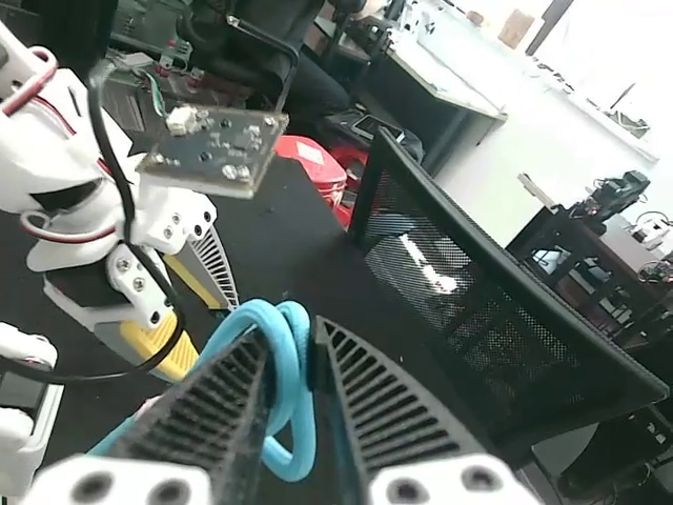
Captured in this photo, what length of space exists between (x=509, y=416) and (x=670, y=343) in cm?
84.0

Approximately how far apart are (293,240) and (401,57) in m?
1.976

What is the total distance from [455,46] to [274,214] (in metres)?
2.418

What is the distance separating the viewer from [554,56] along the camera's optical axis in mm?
2488

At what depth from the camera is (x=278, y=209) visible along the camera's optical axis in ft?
2.475

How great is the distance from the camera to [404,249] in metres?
0.701

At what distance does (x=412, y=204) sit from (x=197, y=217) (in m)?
0.464

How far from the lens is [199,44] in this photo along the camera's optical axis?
2067mm

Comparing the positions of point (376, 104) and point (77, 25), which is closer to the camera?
point (77, 25)

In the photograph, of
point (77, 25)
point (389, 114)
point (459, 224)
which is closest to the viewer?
point (459, 224)

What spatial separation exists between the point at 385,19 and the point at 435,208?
2.125 meters

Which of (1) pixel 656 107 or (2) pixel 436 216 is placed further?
(1) pixel 656 107

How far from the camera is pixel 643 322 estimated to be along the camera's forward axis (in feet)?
3.943

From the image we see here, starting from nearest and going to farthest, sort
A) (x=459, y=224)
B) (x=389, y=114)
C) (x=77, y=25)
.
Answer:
(x=459, y=224) < (x=77, y=25) < (x=389, y=114)

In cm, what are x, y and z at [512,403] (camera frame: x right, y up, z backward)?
(23.1, -19.9, -60.8)

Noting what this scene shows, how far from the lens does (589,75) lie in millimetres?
2328

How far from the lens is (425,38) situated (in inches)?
113.90

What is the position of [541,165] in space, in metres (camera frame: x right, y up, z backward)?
(1.021, 0.390, -2.323)

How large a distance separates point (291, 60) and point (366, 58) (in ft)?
1.970

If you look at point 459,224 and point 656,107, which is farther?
point 656,107

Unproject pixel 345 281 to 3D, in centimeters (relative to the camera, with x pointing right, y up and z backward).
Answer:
(2.2, -5.1, -68.8)

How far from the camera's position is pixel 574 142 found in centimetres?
218.4

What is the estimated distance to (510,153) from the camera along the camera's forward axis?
2.470 m
